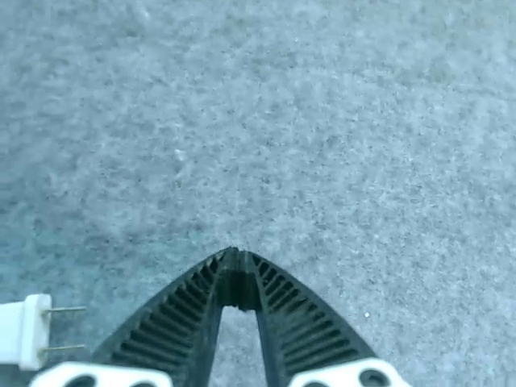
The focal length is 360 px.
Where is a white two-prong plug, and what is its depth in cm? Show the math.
Pixel: (26, 318)
Endpoints: (42, 294), (42, 366)
Size in the image = 366 - 294 = 72 px
Actual size ≈ 2.5 cm
Distance = focal length × actual size / size in the image = 360 × 2.5 / 72 = 12.5 cm
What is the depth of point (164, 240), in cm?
14.5
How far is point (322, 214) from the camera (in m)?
0.16
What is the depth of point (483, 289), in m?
0.17
